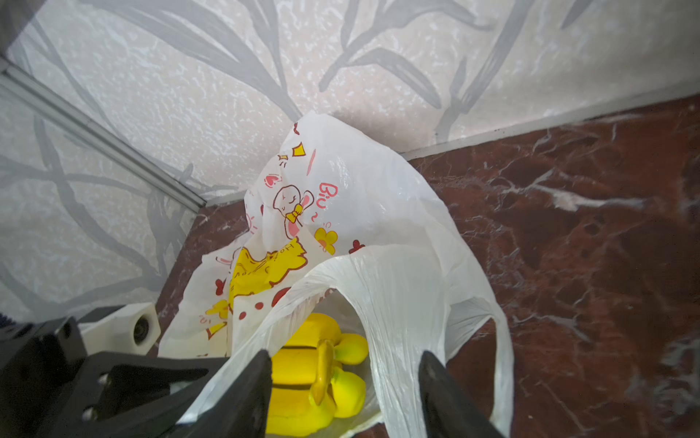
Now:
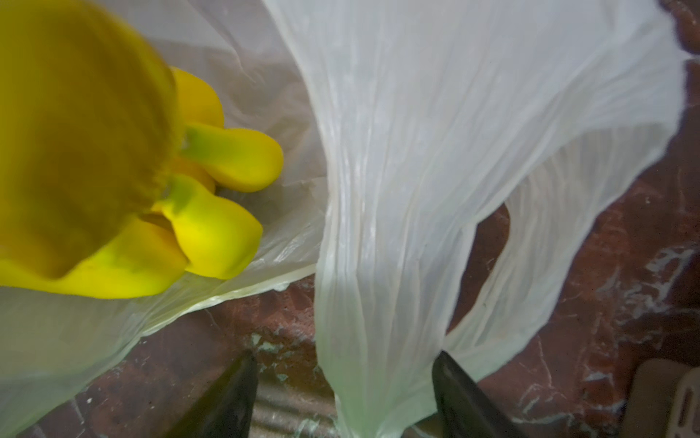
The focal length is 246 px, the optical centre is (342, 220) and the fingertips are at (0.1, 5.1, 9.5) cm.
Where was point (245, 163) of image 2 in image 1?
[353, 353]
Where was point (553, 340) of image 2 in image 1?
out of view
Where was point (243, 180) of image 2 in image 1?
[353, 361]
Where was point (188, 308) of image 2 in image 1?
out of view
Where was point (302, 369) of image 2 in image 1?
out of view
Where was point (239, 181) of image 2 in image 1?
[352, 362]
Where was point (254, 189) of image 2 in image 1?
[359, 362]
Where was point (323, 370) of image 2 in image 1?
out of view
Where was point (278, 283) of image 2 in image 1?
[378, 418]
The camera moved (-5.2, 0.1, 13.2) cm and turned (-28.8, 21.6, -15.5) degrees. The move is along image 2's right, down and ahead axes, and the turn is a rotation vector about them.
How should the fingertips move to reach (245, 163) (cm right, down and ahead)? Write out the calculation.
Same point in image 1: (353, 353)
Lens distortion: small, but non-square pixels can throw off triangulation
Depth by eye ~ 10.7 cm
Right of the camera ~ -4.2 cm
Down from the camera ~ -2.3 cm
From the fingertips = (right, down, depth) - fingertips = (-4.2, -2.3, 10.7) - (0.1, 5.1, 9.5) = (-4.3, -7.4, 1.2) cm
Between the fingers? no
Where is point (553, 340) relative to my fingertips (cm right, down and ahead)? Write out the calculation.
Same point in image 1: out of view, so can't triangulate
Depth by eye ~ 14.3 cm
Right of the camera ~ 12.3 cm
Down from the camera ~ 6.5 cm
From the fingertips = (right, down, depth) - fingertips = (12.3, 6.5, 14.3) - (0.1, 5.1, 9.5) = (12.2, 1.4, 4.8) cm
Between the fingers? no
